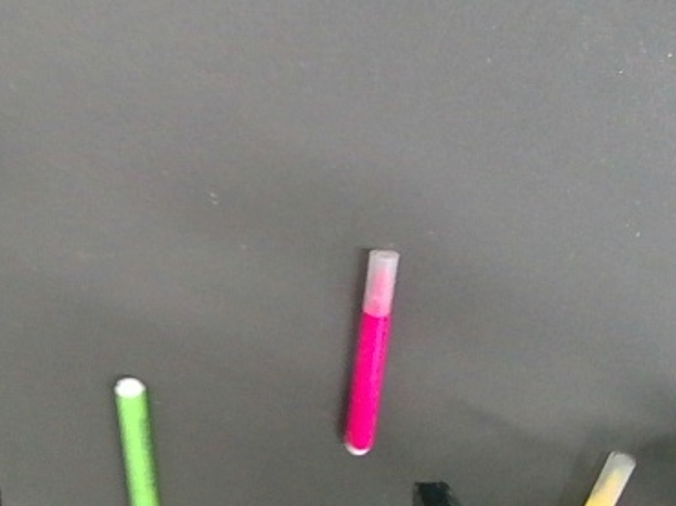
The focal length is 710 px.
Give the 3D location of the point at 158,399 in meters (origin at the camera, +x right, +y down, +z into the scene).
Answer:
(-0.109, 0.088, 0.416)

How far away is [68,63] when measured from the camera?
341 mm

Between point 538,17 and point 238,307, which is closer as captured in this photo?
point 538,17

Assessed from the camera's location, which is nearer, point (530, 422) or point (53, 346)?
point (53, 346)

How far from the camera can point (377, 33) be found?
13.79 inches

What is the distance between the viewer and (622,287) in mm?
413

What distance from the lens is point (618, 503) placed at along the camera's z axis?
46.9 centimetres

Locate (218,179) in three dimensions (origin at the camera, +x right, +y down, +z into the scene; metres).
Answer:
(-0.064, -0.039, 0.370)

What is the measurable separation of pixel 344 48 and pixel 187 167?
0.327ft

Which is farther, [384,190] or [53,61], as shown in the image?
[384,190]

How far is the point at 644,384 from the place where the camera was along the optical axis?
1.437 ft

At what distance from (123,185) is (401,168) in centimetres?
14.7

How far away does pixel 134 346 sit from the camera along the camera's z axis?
1.317ft

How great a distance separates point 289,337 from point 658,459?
0.244 meters

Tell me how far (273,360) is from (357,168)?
0.404ft

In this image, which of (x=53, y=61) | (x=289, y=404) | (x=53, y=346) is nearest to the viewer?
(x=53, y=61)

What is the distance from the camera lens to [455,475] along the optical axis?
45.3 centimetres

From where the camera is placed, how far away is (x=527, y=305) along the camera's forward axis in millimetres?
413

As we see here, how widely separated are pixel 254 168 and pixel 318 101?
0.157 feet

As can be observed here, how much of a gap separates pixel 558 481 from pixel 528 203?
0.187m

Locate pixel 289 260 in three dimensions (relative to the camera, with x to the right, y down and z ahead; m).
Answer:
(-0.027, 0.004, 0.391)

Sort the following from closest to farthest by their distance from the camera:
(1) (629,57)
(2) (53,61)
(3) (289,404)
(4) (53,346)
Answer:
(2) (53,61)
(1) (629,57)
(4) (53,346)
(3) (289,404)

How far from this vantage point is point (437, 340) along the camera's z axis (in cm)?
41.7
